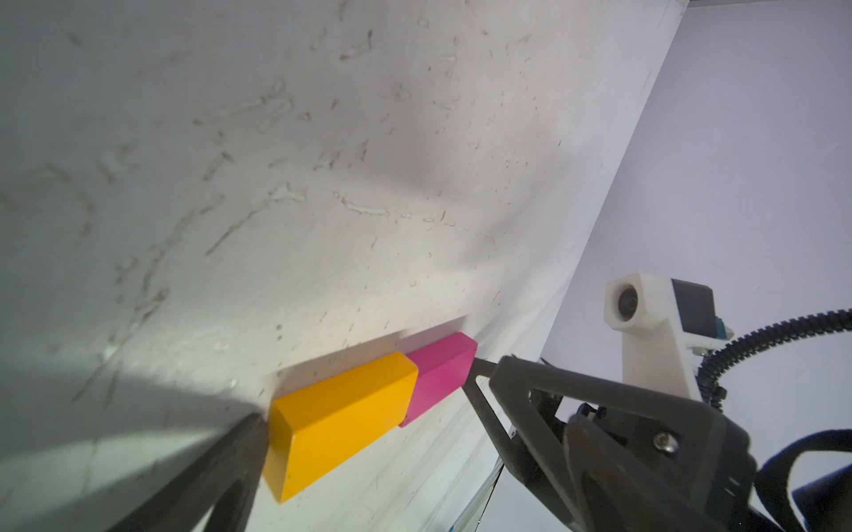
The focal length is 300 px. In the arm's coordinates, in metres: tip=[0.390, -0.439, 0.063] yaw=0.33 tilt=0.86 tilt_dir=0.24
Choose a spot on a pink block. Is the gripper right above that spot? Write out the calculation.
Pink block: pixel (445, 359)
Going straight down, the gripper lands at: (360, 378)
Error right in the image ≈ 0.050 m
Error up in the image ≈ -0.029 m (measured in the arm's xy plane; from this camera angle, the point appears above the landing spot)
Image right, in the arm's axes = (cos(yaw), sin(yaw)) = (cos(0.33), sin(0.33)) = (0.946, 0.324)
Image up, in the arm's axes = (-sin(yaw), cos(yaw)) = (-0.324, 0.946)
Move = error right × image right + error up × image up = 0.050 × (0.946, 0.324) + (-0.029) × (-0.324, 0.946) = (0.057, -0.011) m
New position = tip + move = (0.390, -0.439) + (0.057, -0.011) = (0.447, -0.450) m
Distance to move = √(0.057² + (-0.011)²) = 0.058 m
Lined up (within 0.02 m)? 0.058 ≥ 0.02, so no
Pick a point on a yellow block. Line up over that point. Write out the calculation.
Yellow block: pixel (335, 416)
Going straight down, the gripper lands at: (360, 378)
Error right in the image ≈ -0.014 m
Error up in the image ≈ -0.001 m
Image right, in the arm's axes = (cos(yaw), sin(yaw)) = (cos(0.33), sin(0.33)) = (0.946, 0.324)
Image up, in the arm's axes = (-sin(yaw), cos(yaw)) = (-0.324, 0.946)
Move = error right × image right + error up × image up = -0.014 × (0.946, 0.324) + (-0.001) × (-0.324, 0.946) = (-0.013, -0.005) m
New position = tip + move = (0.390, -0.439) + (-0.013, -0.005) = (0.377, -0.444) m
Distance to move = √((-0.013)² + (-0.005)²) = 0.014 m
Lined up to begin with (within 0.02 m)? 0.014 < 0.02, so yes
